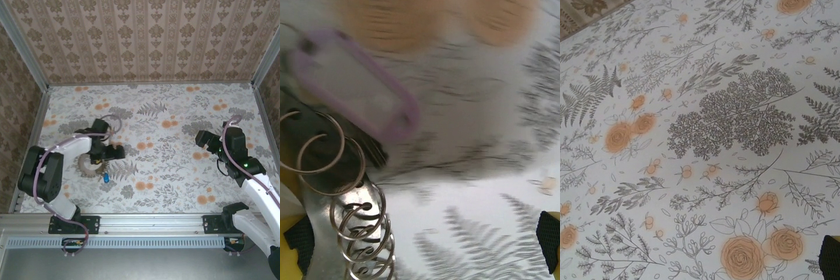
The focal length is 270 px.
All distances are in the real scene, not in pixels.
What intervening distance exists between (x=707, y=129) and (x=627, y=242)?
15.7 centimetres

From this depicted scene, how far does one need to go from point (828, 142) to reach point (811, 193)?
0.051 m

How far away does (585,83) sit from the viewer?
1.440 ft

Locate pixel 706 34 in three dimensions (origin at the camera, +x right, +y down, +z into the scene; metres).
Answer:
(0.008, -0.146, 0.378)

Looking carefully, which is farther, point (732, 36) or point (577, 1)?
point (577, 1)

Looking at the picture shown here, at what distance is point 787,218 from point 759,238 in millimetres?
31

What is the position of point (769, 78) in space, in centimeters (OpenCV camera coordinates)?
(7.8, -6.9, 31.1)

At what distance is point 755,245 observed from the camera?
0.245 meters

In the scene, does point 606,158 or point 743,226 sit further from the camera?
point 606,158

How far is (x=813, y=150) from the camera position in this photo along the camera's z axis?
261 mm

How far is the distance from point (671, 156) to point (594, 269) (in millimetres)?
155

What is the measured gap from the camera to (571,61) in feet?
1.583

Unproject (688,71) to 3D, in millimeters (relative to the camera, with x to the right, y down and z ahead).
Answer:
(-16, -91, 363)

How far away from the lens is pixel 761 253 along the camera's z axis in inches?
9.47

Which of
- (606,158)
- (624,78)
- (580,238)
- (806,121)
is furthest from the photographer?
(624,78)

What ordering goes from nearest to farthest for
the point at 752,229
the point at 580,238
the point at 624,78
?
the point at 752,229
the point at 580,238
the point at 624,78

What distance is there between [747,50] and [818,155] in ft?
0.517

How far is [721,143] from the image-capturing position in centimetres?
30.1

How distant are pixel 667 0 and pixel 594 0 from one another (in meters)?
0.168

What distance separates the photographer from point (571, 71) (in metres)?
0.469

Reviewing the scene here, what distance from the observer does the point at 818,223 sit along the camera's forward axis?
235mm

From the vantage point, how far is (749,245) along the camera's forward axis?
247mm
